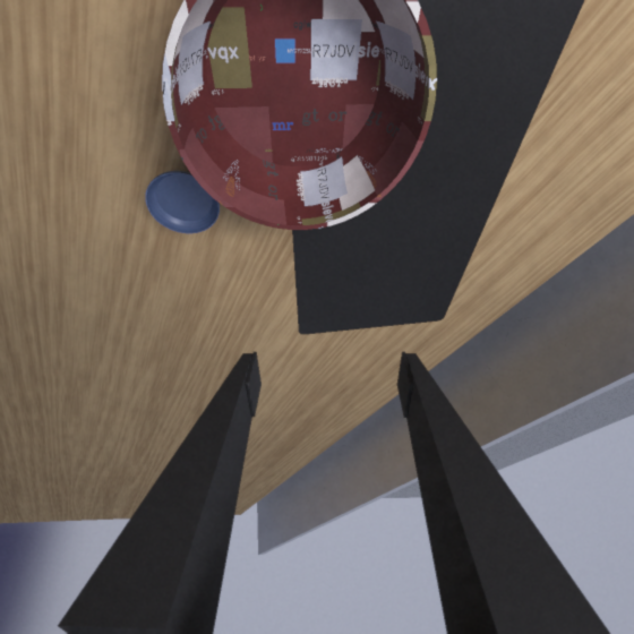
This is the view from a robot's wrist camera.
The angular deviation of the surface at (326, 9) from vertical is 90 degrees.
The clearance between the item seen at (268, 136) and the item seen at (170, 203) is 0.04m.
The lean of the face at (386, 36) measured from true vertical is 26 degrees.
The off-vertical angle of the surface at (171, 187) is 90 degrees.
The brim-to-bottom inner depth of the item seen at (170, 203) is 0.01m.
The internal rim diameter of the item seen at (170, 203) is 0.06m.
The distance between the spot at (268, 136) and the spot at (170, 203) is 0.12m.
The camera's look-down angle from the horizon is 38 degrees.
